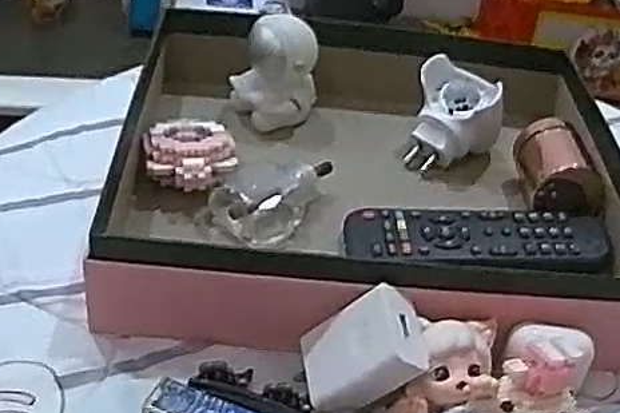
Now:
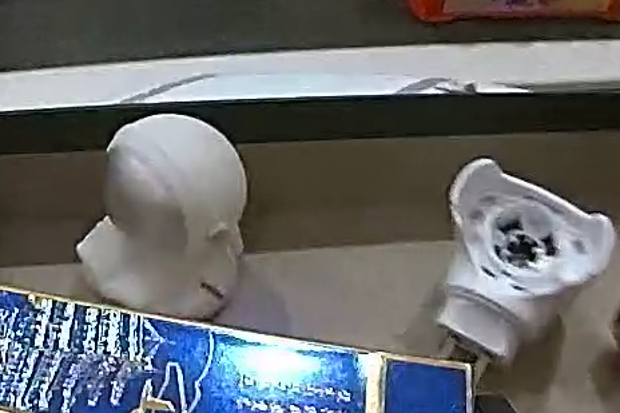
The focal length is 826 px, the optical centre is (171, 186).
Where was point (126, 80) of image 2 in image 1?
hidden
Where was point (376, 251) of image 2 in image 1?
[389, 117]
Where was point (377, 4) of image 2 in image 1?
hidden
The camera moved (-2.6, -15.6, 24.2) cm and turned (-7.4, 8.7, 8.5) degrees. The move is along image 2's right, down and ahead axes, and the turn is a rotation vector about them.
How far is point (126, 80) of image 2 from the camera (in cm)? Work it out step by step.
In image 1: hidden, so can't triangulate
Depth ≈ 89.0 cm
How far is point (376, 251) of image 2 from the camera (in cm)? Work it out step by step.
In image 1: (389, 117)
Lens distortion: small
Corrected for the turn = (389, 117) rotated by (7.4, -8.7, -8.5) degrees = (242, -11)
Disparity in y = -11 − 251 = -262 px
Pixels from centre = -11 − 186 = -197 px
Depth = (focal length × move down − pixels from centre × move ahead) ÷ disparity = (826 × (-15.6) − (-197) × 24.2) ÷ (-262) = (-12885.6 − (-4767.4)) ÷ (-262) = -8118.2 ÷ (-262) = 31.0 cm
